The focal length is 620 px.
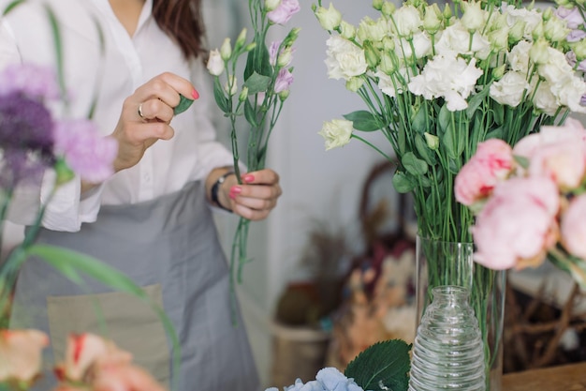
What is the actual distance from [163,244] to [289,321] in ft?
4.48

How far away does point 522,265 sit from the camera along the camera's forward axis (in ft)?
1.45

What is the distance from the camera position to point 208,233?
120 cm

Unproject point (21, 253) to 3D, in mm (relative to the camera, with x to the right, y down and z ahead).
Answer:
(-175, 37, 399)

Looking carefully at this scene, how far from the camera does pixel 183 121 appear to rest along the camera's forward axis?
3.81 ft

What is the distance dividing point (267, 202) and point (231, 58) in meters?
0.33

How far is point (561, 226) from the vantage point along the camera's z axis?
437 mm

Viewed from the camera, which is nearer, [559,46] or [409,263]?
[559,46]

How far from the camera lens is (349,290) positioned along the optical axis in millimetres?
2217

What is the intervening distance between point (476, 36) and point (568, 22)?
0.16m

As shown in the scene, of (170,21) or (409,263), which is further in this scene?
(409,263)

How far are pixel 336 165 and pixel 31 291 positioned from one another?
5.31ft

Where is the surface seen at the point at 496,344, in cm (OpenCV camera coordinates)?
(25, 18, 75)

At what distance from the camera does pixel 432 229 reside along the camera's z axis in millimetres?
752

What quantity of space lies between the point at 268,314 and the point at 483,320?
188 cm

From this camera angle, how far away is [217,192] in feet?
3.82

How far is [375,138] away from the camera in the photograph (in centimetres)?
230

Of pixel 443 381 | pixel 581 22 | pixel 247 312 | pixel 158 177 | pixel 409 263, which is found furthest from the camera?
pixel 247 312

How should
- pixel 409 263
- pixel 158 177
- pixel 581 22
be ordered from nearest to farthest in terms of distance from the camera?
pixel 581 22
pixel 158 177
pixel 409 263

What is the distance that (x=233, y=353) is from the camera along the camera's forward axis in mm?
1194

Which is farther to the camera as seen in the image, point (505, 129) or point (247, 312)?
point (247, 312)

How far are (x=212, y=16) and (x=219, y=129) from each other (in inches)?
19.9

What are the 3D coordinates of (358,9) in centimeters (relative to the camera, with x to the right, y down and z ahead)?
(13, -38, 126)
